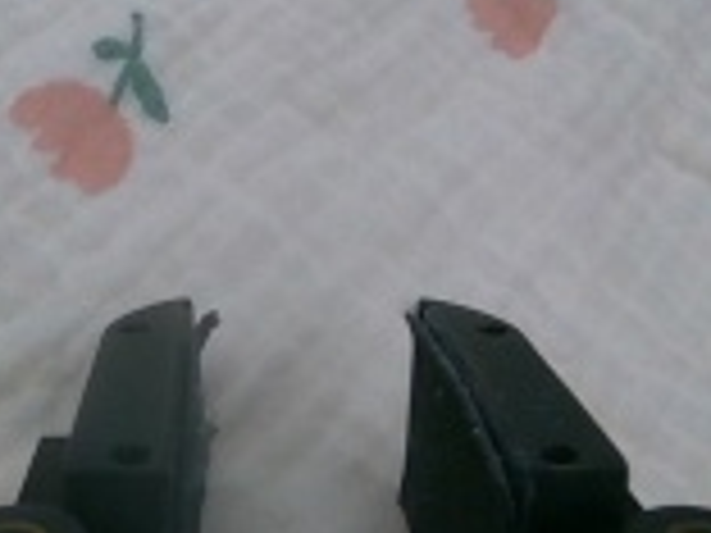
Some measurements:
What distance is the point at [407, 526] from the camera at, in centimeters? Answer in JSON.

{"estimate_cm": 10.0}

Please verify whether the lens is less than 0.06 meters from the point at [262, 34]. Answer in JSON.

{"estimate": false}

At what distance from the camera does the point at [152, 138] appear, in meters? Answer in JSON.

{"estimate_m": 0.137}

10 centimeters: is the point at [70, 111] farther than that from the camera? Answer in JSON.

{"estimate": true}

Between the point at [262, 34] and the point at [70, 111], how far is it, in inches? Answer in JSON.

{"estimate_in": 1.4}

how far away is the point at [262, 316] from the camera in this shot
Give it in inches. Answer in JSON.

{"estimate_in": 4.6}

